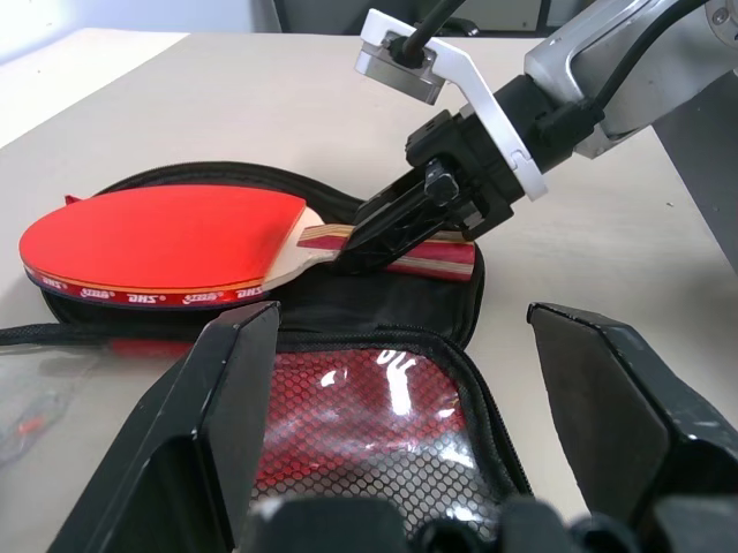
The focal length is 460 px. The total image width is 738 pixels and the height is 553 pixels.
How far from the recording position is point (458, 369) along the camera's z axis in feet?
0.64

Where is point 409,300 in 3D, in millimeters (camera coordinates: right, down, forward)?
(23, 11, 249)

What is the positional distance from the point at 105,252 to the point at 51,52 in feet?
2.15

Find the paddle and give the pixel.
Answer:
[160,244]

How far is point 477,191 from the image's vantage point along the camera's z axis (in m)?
0.21

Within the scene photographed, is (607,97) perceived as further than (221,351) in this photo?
Yes

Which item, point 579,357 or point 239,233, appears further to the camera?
point 239,233

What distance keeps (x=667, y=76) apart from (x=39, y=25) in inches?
34.49

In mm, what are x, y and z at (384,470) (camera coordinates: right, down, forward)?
(6, 72, 171)

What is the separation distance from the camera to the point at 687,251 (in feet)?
0.91

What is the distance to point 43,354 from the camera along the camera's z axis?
239mm

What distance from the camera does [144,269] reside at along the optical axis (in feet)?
0.75

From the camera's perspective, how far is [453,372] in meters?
0.19

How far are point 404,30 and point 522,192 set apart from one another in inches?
3.46

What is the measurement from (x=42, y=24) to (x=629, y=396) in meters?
0.94

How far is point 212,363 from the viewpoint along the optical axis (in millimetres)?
69

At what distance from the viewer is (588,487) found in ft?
0.25

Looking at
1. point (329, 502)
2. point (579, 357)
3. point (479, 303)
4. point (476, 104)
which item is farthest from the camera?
point (479, 303)
